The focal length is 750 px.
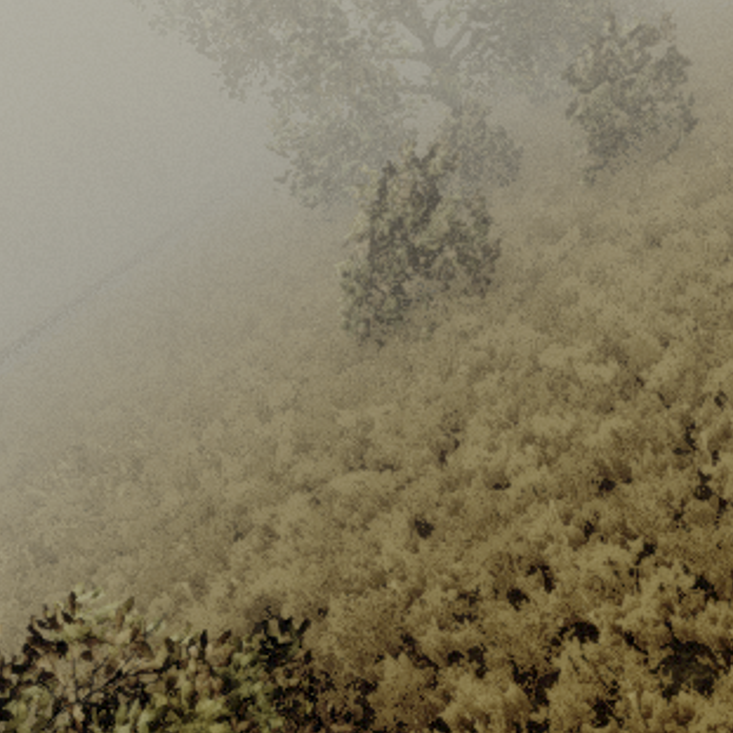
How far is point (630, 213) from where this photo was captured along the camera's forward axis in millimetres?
14732

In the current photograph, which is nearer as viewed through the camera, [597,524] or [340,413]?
[597,524]

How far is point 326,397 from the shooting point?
1284 cm

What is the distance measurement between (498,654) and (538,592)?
0.69 metres

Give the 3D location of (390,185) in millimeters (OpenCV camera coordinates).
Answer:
(473, -3137, 13561)

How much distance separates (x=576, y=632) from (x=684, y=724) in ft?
4.76

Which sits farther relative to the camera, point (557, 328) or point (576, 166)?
point (576, 166)

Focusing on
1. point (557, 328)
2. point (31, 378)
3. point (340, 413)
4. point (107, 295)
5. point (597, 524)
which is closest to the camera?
point (597, 524)

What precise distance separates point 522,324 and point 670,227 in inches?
128

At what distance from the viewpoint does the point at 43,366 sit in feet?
106

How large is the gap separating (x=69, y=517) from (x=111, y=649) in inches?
415

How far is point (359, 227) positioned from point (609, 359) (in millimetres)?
6261

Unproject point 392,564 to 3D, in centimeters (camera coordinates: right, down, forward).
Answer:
(31, 225, 837)

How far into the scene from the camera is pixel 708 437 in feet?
24.9

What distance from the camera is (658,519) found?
655 centimetres

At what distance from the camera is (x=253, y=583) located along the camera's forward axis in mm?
8912

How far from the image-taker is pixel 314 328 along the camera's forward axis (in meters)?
17.7

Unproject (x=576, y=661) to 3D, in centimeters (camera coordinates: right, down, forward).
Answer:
(174, 244, 591)

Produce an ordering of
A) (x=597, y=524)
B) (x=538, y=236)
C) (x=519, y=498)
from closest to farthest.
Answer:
(x=597, y=524) → (x=519, y=498) → (x=538, y=236)

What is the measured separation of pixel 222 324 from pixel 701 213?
14287 millimetres

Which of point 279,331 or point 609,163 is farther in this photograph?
point 279,331

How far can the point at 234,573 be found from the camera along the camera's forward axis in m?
9.89
